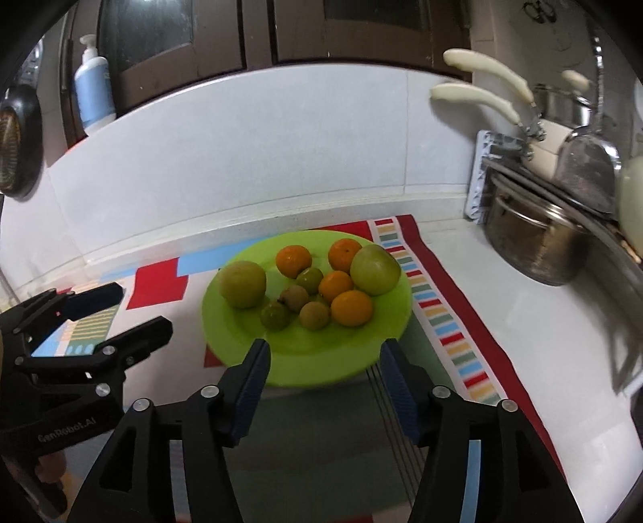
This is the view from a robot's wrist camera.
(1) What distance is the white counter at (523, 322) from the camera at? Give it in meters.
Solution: 0.214m.
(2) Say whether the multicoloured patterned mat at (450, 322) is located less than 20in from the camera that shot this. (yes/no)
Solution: Yes.
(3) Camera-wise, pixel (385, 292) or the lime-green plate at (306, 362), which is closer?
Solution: The lime-green plate at (306, 362).
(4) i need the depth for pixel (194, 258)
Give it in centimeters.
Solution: 32.5cm.
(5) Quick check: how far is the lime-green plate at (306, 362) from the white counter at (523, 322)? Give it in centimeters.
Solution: 24.3cm.
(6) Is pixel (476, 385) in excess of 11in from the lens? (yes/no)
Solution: No.
